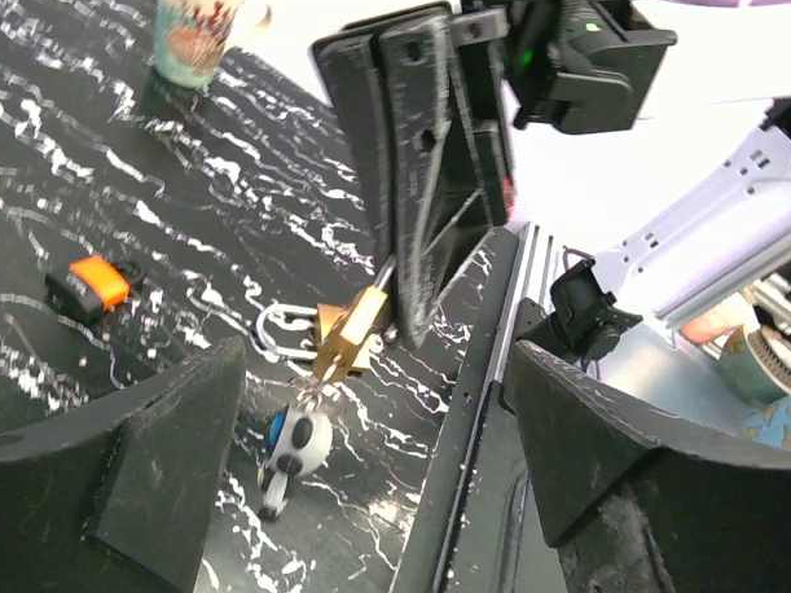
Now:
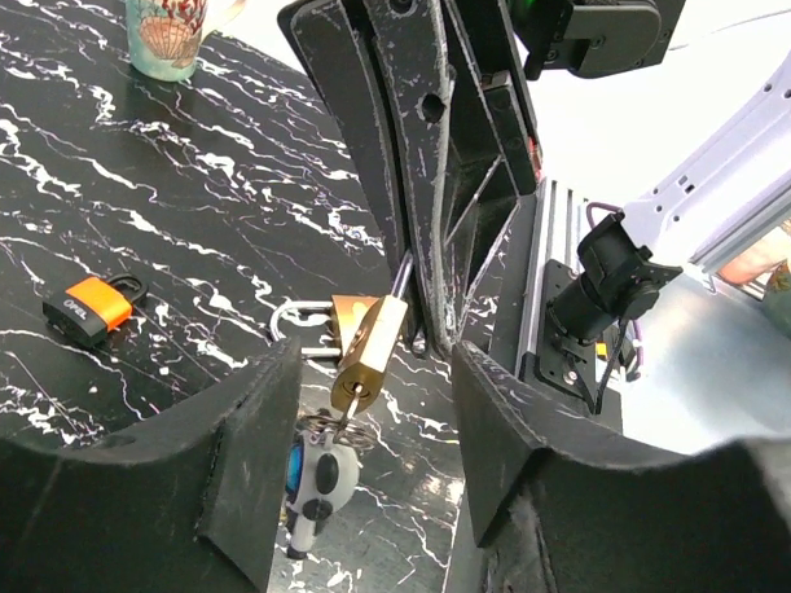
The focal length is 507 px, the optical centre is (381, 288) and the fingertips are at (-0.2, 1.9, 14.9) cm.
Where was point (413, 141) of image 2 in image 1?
[407, 166]
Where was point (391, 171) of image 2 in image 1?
[386, 187]
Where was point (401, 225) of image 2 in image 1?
[389, 233]
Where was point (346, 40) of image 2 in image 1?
[363, 76]
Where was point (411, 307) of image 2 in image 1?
[389, 301]
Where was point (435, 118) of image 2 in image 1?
[428, 150]
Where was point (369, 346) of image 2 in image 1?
[349, 323]
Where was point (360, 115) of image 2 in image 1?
[369, 138]
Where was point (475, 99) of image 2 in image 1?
[462, 139]
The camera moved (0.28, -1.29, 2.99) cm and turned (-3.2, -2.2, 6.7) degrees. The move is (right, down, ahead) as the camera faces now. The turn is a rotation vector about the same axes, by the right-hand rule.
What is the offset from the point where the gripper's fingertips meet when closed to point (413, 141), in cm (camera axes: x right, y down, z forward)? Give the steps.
Match in image 1: (407, 166)
Lens distortion: small, but there's too little parallax to triangulate reliably
Depth by eye ≈ 16.4 cm
Right of the camera = (x − centre x) × depth / focal length = (413 − 381) × 16.4 / 507 = 1.0 cm
Down from the camera = (y − centre y) × depth / focal length = (141 − 288) × 16.4 / 507 = -4.8 cm
From the fingertips = (right, down, depth) − fingertips = (1.0, -4.8, 16.4) − (-0.2, 1.9, 14.9) = (1.2, -6.7, 1.5) cm
Would closing now pinch that exact spot? no
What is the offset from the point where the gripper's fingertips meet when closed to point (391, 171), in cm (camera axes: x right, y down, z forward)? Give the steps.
Match in image 1: (386, 187)
Lens distortion: small
Corrected for the turn = (386, 187) rotated by (3.2, 2.2, -6.7) degrees = (392, 156)
Shift in y = 156 − 171 = -15 px
Pixels from centre = 156 − 288 = -132 px
Depth = (focal length × move down − pixels from centre × move ahead) / shift = (507 × (-1.29) − (-132) × 2.99) / (-15) = (-654.03 − (-394.68)) / (-15) = -259.35 / (-15) = 17.3 cm
Right of the camera = (x − centre x) × depth / focal length = (391 − 381) × 17.3 / 507 = 0.3 cm
Down from the camera = (y − centre y) × depth / focal length = (171 − 288) × 17.3 / 507 = -4.0 cm
From the fingertips = (right, down, depth) − fingertips = (0.3, -4.0, 17.3) − (-0.2, 1.9, 14.9) = (0.5, -5.9, 2.4) cm
Would closing now pinch that exact spot? no
